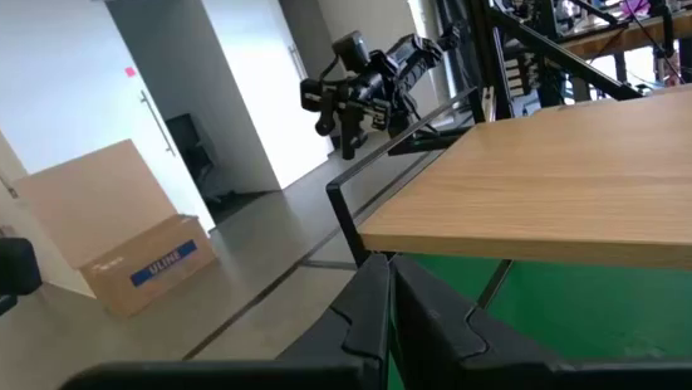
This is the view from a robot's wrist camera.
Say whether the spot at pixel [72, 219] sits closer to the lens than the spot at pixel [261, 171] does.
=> yes
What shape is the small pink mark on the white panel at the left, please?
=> Roughly square.
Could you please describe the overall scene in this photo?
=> The view is tilted and shows an indoor workspace with a light wood tabletop on the right and dark gripper fingers at the bottom. A black robotic arm is mounted beyond the table's edge. On the left, a cardboard container sits on the smooth floor near large white door panels.
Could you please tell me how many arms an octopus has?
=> Eight.
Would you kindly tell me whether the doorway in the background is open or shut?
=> It is open.
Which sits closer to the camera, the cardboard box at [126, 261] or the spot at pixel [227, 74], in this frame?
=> the cardboard box at [126, 261]
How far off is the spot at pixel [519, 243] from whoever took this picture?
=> about 0.17 metres
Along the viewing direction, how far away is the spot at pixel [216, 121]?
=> about 4.49 metres
